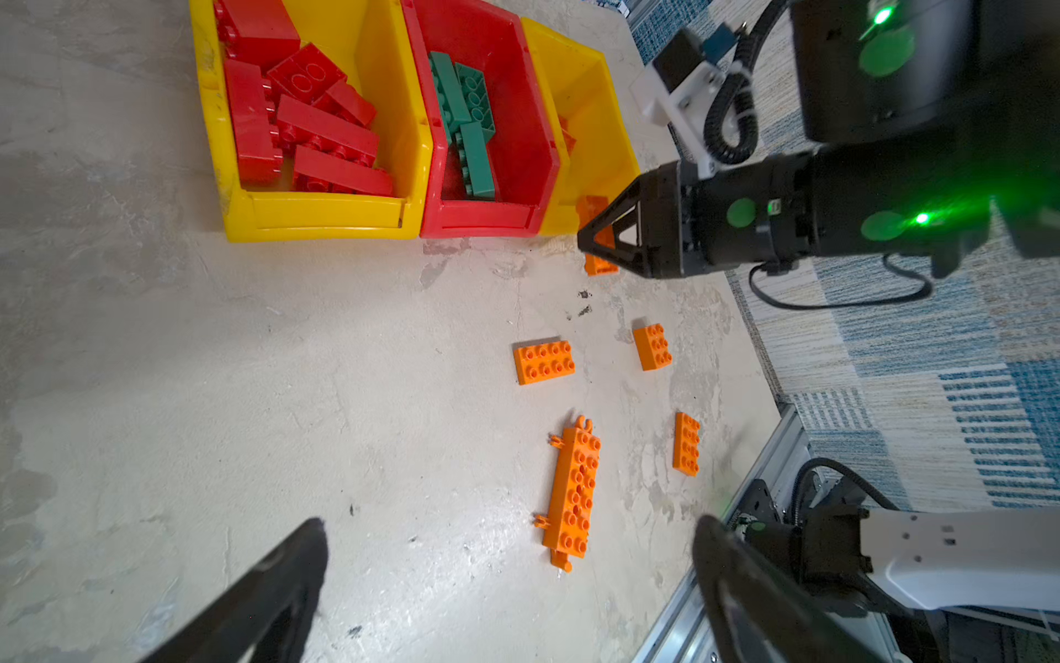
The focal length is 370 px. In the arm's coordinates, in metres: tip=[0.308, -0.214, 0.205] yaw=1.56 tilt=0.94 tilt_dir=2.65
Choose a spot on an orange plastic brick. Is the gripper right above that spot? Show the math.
Orange plastic brick: at (565, 526)
Going straight down, the gripper lands at: (347, 489)
Gap right in the image ≈ 0.172 m
Gap up in the image ≈ -0.033 m
Image right, in the arm's axes = (cos(yaw), sin(yaw)) = (cos(1.56), sin(1.56)) = (0.011, 1.000)
Image up, in the arm's axes = (-sin(yaw), cos(yaw)) = (-1.000, 0.011)
Move = gap right × image right + gap up × image up = 0.172 × (0.011, 1.000) + (-0.033) × (-1.000, 0.011) = (0.035, 0.172) m
Goal = tip + move = (0.308, -0.214) + (0.035, 0.172) = (0.343, -0.042) m
Distance to move = √(0.035² + 0.172²) = 0.176 m
Lined up (within 0.02 m)? 0.176 ≥ 0.02, so no
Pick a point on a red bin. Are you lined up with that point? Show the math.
Red bin: at (465, 29)
Going straight down, the gripper lands at: (347, 489)
Gap right in the image ≈ 0.038 m
Gap up in the image ≈ 0.349 m
Image right, in the arm's axes = (cos(yaw), sin(yaw)) = (cos(1.56), sin(1.56)) = (0.011, 1.000)
Image up, in the arm's axes = (-sin(yaw), cos(yaw)) = (-1.000, 0.011)
Move = gap right × image right + gap up × image up = 0.038 × (0.011, 1.000) + 0.349 × (-1.000, 0.011) = (-0.349, 0.042) m
Goal = tip + move = (0.308, -0.214) + (-0.349, 0.042) = (-0.041, -0.172) m
Distance to move = √((-0.349)² + 0.042²) = 0.352 m
Lined up (within 0.02 m)? 0.352 ≥ 0.02, so no
